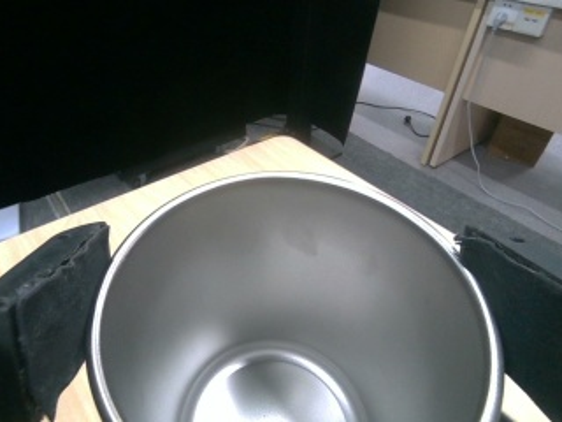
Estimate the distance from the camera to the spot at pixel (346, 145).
1.87 metres
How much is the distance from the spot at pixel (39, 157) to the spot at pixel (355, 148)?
1.34 metres
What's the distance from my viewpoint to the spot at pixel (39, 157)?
0.95 metres
